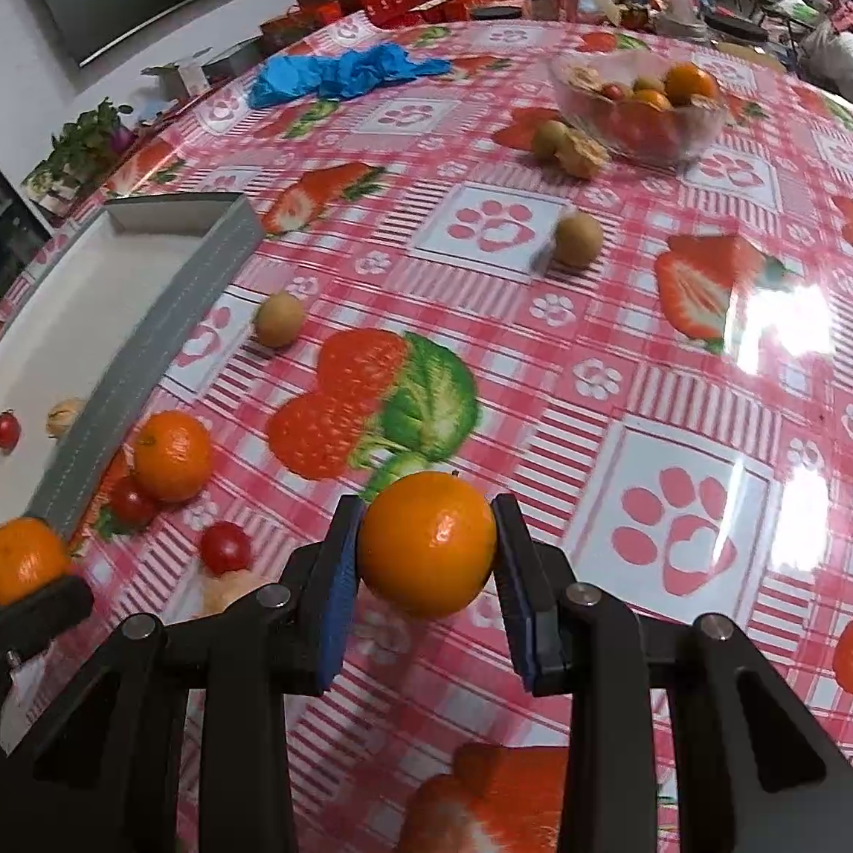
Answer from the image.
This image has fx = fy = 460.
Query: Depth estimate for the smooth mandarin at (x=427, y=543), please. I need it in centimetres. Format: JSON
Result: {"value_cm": 9.5}
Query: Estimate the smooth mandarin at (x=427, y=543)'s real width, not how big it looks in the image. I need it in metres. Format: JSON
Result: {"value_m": 0.031}
